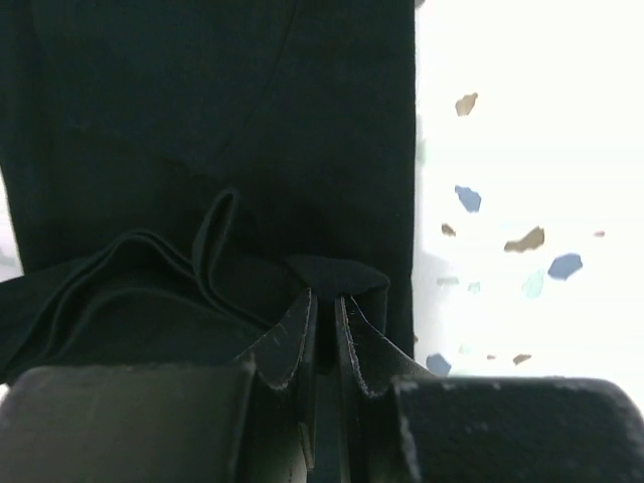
Give an estimate of the distance between the surface at <284, 219> and the surface at <335, 86>. Use a full sentence.
Answer:
The surface at <284, 219> and the surface at <335, 86> are 0.066m apart.
For this image, determine the depth of the surface at <87, 184>. Use a full sentence.
Answer:
The camera is separated from the surface at <87, 184> by 0.213m.
Need depth of the surface at <518, 288> from the camera. Use a full sentence.
Answer:
The range from the camera to the surface at <518, 288> is 0.195m.
Give me the range from the camera to the surface at <284, 219>. Use a full sentence.
Answer:
The camera sees the surface at <284, 219> at a depth of 0.195m.
What's the depth to the surface at <335, 86>? Use a full sentence.
Answer:
Along the camera's viewing axis, the surface at <335, 86> is 0.175m out.
